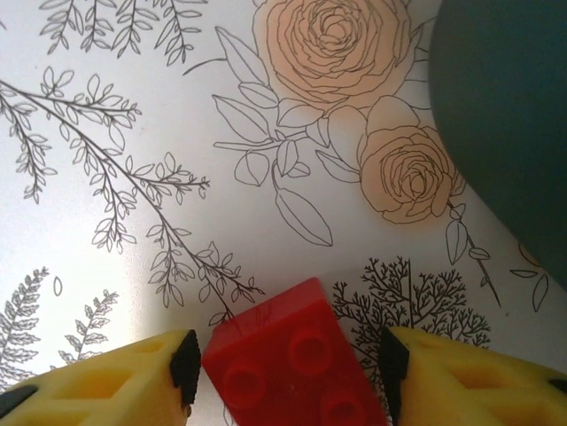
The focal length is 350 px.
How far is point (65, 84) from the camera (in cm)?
9.0
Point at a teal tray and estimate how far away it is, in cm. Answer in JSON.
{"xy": [505, 115], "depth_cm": 8.8}
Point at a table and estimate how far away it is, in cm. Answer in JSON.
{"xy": [133, 133], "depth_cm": 9.1}
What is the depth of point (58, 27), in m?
0.089
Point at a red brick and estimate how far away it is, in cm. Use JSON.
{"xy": [292, 377], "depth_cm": 7.7}
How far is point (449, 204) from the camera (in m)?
0.094
